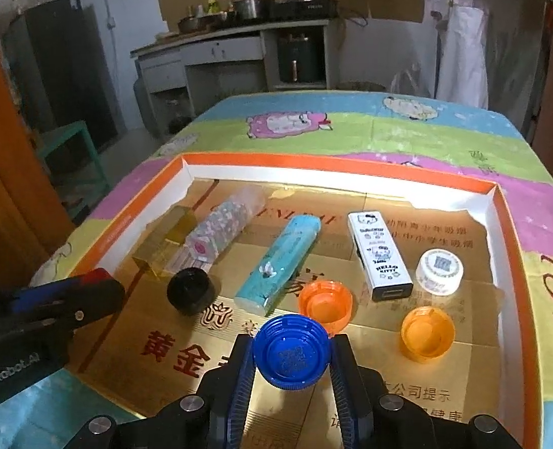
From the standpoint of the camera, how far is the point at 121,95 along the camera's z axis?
7.884ft

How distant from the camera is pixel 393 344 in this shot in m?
0.152

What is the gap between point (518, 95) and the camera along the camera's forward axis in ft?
3.203

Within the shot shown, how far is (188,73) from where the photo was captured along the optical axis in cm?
166.2

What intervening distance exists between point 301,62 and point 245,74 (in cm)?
45.0

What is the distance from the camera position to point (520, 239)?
0.203m

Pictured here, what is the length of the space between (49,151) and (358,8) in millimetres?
1839

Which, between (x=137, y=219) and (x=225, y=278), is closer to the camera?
(x=225, y=278)

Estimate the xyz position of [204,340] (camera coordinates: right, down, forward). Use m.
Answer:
(-0.044, 0.068, 0.174)

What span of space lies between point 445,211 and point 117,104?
2962 millimetres

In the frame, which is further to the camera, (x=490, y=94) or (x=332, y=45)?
(x=332, y=45)

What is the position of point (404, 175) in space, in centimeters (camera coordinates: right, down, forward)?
(10.3, -4.3, 23.9)

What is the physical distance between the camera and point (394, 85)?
110.9 cm

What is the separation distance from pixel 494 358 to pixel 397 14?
2.031 meters

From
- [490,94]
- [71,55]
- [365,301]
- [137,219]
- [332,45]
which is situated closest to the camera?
[365,301]

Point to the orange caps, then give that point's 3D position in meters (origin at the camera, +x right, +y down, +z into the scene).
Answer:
(326, 302), at (0.028, 0.044, 0.172)

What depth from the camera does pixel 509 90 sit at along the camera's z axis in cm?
103.9

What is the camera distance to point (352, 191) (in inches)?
10.49
